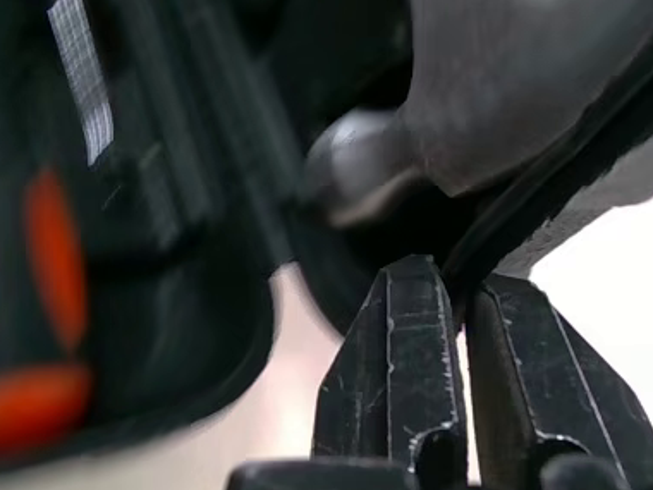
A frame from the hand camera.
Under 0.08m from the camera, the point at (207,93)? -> No
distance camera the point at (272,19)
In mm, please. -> 140
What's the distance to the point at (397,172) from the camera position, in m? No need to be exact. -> 0.12
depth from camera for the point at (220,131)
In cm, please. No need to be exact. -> 14
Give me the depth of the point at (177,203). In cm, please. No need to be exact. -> 13
